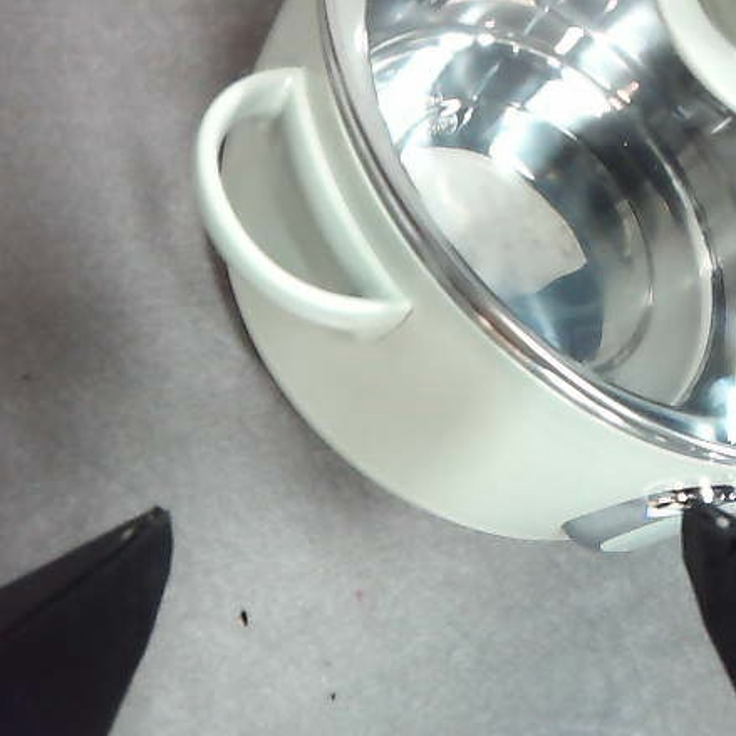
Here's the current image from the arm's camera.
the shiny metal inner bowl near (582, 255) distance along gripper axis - 26.1 centimetres.
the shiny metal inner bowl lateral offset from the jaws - Right: 7.7 centimetres.
